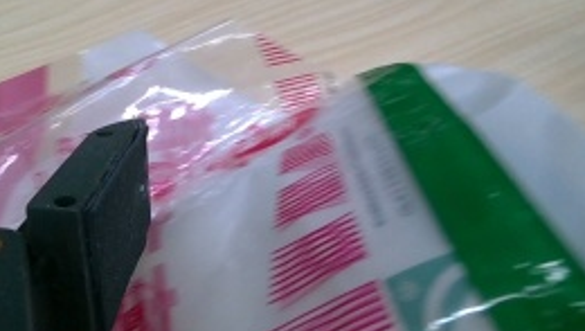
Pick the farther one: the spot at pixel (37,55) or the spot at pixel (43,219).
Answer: the spot at pixel (37,55)
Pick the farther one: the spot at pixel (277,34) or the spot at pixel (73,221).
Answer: the spot at pixel (277,34)
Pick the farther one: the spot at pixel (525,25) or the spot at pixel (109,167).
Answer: the spot at pixel (525,25)
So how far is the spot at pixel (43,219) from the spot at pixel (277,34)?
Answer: approximately 20.8 centimeters
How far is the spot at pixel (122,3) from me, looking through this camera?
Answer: approximately 26.9 centimeters
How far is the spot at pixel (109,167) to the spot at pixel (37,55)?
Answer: approximately 19.9 centimeters
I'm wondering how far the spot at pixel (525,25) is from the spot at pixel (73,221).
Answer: approximately 27.3 centimeters
